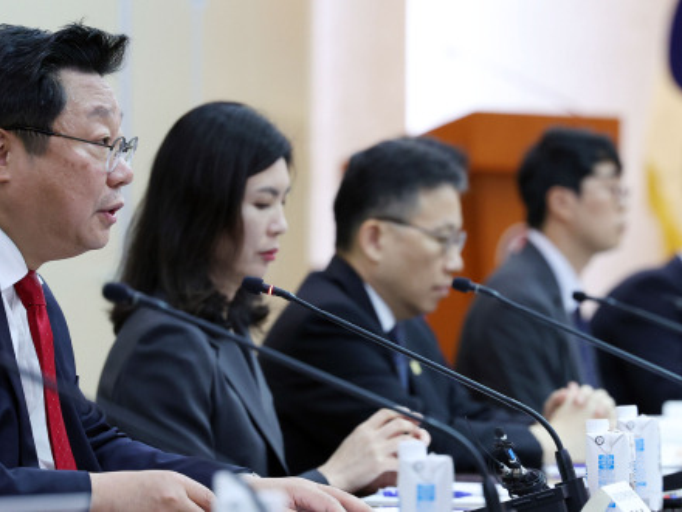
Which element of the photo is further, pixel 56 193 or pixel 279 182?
pixel 279 182

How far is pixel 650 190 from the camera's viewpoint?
1074 centimetres

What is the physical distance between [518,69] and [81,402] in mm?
8005

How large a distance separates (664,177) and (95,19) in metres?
5.32

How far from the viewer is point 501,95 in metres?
11.1

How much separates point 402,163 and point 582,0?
6.54 meters

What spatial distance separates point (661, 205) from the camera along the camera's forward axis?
35.3 ft

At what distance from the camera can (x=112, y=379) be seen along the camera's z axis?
4036 millimetres

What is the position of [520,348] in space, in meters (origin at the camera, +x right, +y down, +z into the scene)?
(0.50, 0.26, 6.13)

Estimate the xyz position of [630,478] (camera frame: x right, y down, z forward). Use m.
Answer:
(0.46, 0.36, 3.54)

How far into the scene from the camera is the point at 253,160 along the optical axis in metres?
4.38

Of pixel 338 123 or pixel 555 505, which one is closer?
pixel 555 505

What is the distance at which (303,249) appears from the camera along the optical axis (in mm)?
8007

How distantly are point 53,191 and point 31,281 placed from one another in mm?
148

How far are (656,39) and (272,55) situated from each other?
4.48m

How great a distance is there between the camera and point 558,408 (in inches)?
208

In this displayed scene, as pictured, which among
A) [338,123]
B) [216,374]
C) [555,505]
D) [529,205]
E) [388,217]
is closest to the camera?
[555,505]

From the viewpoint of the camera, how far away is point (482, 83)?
36.2 ft

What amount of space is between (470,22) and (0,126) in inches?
313

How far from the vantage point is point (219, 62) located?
7.17m

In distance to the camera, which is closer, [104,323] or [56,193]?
[56,193]

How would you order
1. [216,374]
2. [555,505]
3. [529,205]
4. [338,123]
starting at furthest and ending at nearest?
[338,123] > [529,205] > [216,374] > [555,505]

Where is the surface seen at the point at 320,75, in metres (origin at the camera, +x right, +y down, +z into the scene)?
(-0.09, -0.80, 9.79)
